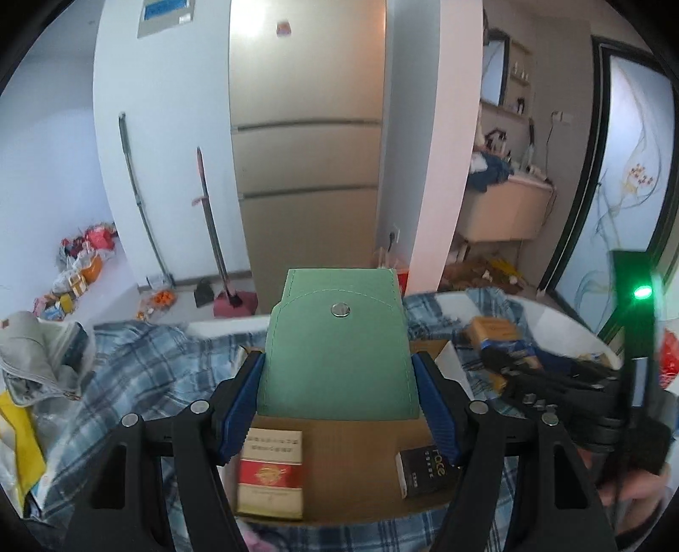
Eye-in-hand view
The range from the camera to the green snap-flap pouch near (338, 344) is 0.118 meters.
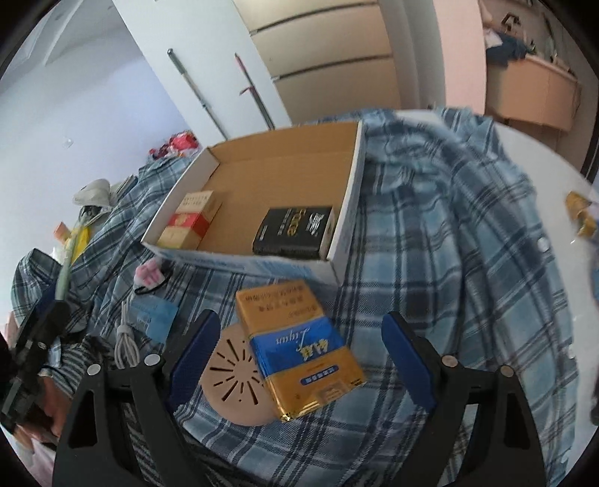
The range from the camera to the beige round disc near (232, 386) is 0.138 meters.
